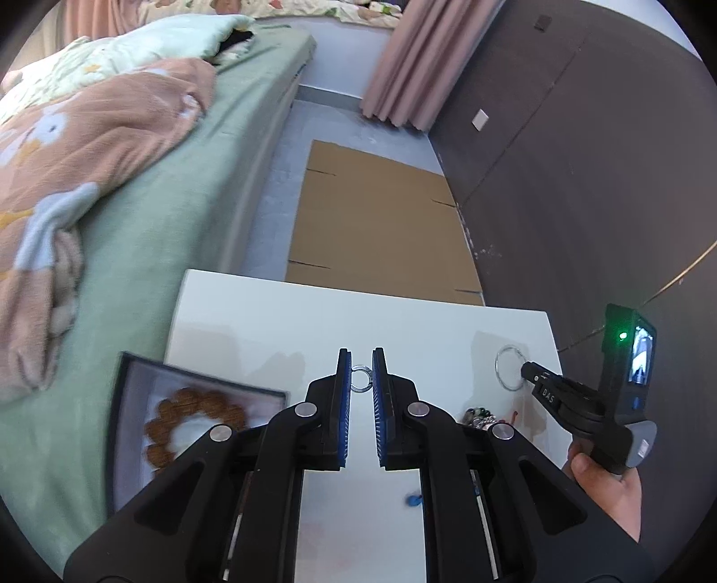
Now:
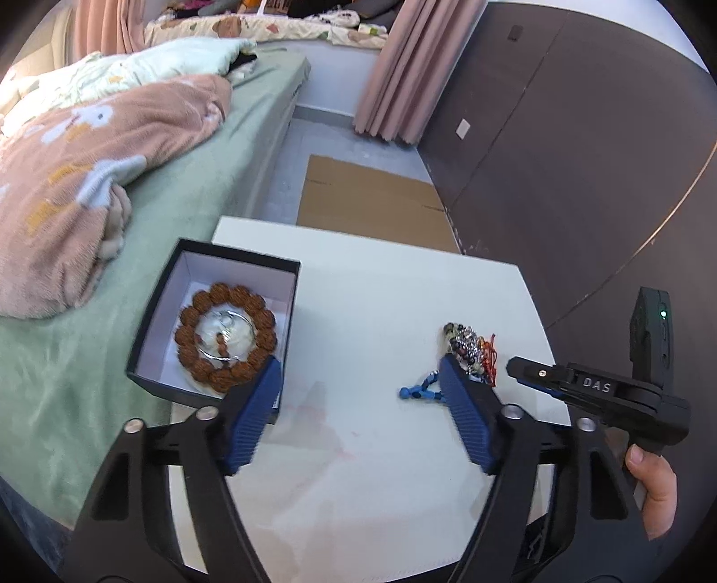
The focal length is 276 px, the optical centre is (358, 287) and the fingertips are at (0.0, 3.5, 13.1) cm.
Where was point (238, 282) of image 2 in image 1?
[209, 390]
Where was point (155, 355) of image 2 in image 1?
[130, 471]
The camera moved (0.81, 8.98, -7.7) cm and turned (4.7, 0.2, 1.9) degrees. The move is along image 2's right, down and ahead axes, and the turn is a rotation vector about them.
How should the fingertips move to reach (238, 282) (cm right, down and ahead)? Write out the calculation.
In image 1: (209, 390)
Lens distortion: too large to triangulate
Estimated depth ≈ 22.6 cm
Right of the camera ≈ -10.6 cm
Down from the camera ≈ -0.4 cm
Offset = (right, down, depth) − fingertips = (-10.6, -0.4, 22.6) − (0.0, 3.5, 13.1) = (-10.6, -3.9, 9.5) cm
Is that point where the fingertips would close? no
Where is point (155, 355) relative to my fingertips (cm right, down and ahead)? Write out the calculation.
In image 1: (130, 471)
Lens distortion: too large to triangulate
Estimated depth ≈ 15.9 cm
Right of the camera ≈ -15.1 cm
Down from the camera ≈ 5.0 cm
Offset = (right, down, depth) − fingertips = (-15.1, 5.0, 15.9) − (0.0, 3.5, 13.1) = (-15.1, 1.5, 2.8) cm
Is that point where the fingertips would close? no
